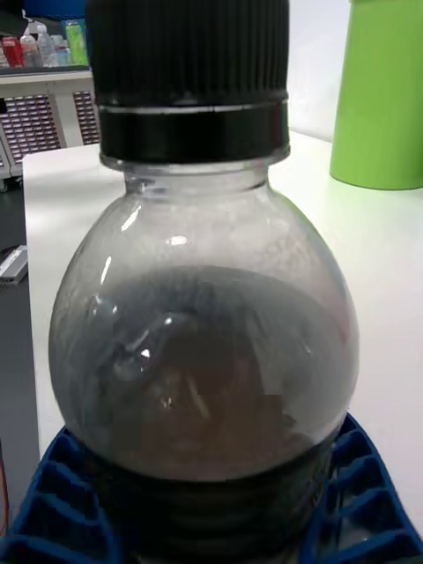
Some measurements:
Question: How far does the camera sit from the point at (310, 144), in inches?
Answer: 28.1 inches

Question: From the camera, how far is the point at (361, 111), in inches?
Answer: 17.9 inches

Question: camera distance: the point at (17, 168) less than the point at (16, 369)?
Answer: no

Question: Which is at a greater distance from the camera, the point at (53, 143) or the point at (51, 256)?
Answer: the point at (53, 143)

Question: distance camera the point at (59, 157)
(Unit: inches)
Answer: 27.9 inches

